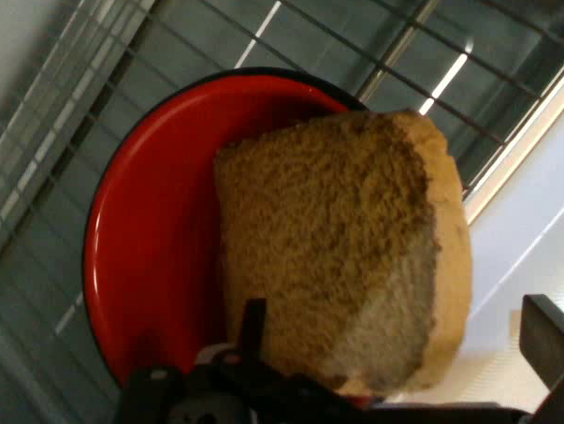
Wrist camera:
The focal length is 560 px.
(1) From this vantage point, how far off is point (250, 9)?
Solution: about 0.371 meters
(2) From this vantage point, how far off is point (464, 75)?
Solution: about 0.306 meters
(3) From this vantage point, how far off is point (163, 38)?
Solution: about 0.398 meters
